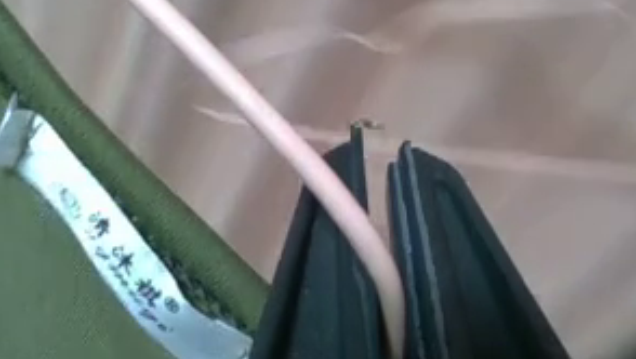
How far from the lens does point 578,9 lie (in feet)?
1.911

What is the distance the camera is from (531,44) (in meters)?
0.615

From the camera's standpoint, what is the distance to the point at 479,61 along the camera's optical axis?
64.6 centimetres

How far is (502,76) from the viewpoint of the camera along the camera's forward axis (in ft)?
2.108

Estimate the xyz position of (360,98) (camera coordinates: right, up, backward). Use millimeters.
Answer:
(45, 84, -739)

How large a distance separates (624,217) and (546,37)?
0.186 m

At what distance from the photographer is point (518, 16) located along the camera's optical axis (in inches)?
24.07

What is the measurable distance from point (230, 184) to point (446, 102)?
1.037 feet

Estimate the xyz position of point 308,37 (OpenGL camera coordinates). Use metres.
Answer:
(-0.009, 0.144, -0.730)

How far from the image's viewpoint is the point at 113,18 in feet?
2.849

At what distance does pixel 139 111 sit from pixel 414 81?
0.390 m

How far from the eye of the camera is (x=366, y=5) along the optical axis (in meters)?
0.677

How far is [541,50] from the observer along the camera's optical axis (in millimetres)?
614

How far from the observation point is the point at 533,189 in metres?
0.685

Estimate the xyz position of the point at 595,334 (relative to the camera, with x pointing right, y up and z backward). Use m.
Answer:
(0.291, -0.162, -0.732)
